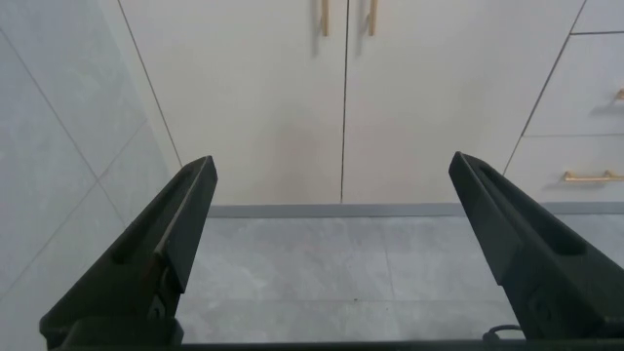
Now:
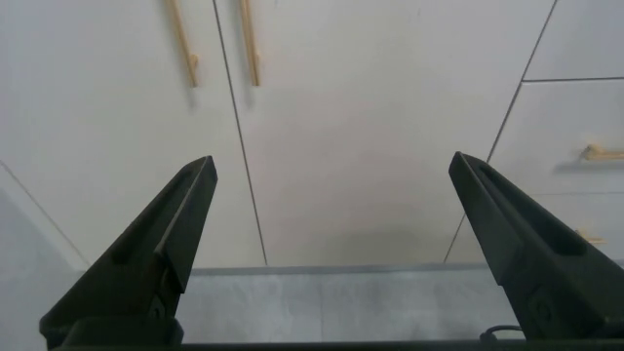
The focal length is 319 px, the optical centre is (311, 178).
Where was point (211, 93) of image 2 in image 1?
[335, 44]
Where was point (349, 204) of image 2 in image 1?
[419, 143]
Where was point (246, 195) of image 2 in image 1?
[339, 133]
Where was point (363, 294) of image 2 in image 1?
[415, 233]
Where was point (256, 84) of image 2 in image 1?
[372, 37]
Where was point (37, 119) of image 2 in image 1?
[200, 64]
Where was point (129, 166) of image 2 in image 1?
[256, 105]
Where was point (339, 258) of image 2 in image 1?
[401, 196]
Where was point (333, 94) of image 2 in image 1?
[425, 46]
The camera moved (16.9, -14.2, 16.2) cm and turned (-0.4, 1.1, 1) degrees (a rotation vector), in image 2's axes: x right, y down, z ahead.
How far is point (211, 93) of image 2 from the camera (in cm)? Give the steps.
Match in image 1: (335, 44)
Lens distortion: small
With the camera's turn undone = (335, 44) rotated by (0.4, -1.1, -1) degrees = (327, 41)
Parallax in x = 327 - 211 = 116 px
Pixels from centre = 327 - 311 = 16 px
Depth = (focal length · move right - pixels from centre · move ahead) / parallax = (319 · 16.9 - 16 · 16.2) / 116 = (5391.1 - 259.2) / 116 = 5131.9 / 116 = 44.2 cm
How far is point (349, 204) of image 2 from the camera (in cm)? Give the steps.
Match in image 1: (419, 143)
Lens distortion: small
With the camera's turn undone = (419, 143) rotated by (0.4, -1.1, -1) degrees = (412, 139)
Parallax in y = 139 - 204 = -65 px
Pixels from centre = 139 - 178 = -39 px
Depth = (focal length · move down - pixels from centre · move ahead) / parallax = (319 · (-14.2) - (-39) · 16.2) / (-65) = (-4529.8 - (-631.8)) / (-65) = -3898 / (-65) = 60.0 cm
